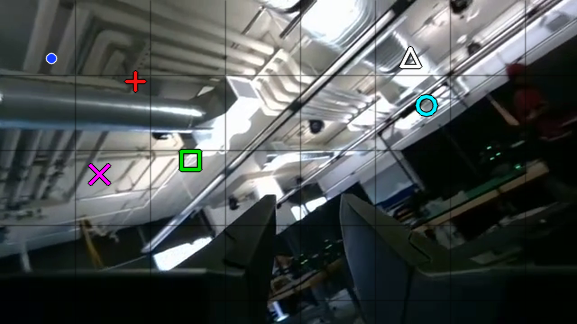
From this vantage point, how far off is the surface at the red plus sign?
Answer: 2.7 m
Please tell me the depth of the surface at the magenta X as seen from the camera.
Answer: 3.6 m
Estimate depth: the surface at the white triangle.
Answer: 3.9 m
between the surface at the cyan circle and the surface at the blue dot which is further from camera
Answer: The surface at the cyan circle
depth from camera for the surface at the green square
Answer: 4.1 m
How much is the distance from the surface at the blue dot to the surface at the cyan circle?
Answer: 4.8 m
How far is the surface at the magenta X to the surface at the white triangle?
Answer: 4.2 m
